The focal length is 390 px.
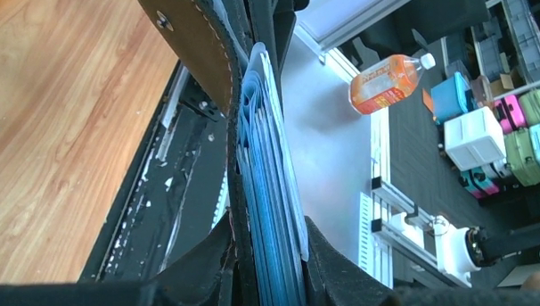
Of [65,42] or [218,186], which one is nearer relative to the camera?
[65,42]

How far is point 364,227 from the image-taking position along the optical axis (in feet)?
2.654

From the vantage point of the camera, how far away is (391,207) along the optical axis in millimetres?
921

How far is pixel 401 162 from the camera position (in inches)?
124.68

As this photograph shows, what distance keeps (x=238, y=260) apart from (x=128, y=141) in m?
0.439

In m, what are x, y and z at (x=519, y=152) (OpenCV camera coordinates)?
(2.509, -0.007, 3.792)

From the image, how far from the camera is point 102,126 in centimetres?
47.7

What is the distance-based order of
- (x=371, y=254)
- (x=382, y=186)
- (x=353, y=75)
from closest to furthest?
1. (x=371, y=254)
2. (x=382, y=186)
3. (x=353, y=75)

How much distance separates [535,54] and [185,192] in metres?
4.887

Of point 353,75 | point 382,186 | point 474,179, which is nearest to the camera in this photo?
point 382,186

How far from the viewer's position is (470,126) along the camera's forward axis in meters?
3.798

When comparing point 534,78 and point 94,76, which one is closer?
point 94,76

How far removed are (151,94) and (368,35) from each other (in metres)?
2.069

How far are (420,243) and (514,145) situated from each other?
3.614 metres

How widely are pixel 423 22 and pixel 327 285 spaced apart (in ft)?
8.735

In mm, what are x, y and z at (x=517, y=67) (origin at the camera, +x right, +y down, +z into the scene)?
(2796, -964, 4310)

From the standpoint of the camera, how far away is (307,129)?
78.5 centimetres

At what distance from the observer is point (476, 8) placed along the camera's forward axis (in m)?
2.354

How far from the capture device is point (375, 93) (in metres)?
0.904

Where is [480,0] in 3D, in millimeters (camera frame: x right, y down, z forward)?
(1291, -930, 2355)

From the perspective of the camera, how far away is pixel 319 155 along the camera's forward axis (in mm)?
786

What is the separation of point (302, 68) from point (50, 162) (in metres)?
0.572

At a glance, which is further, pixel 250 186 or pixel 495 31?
pixel 495 31
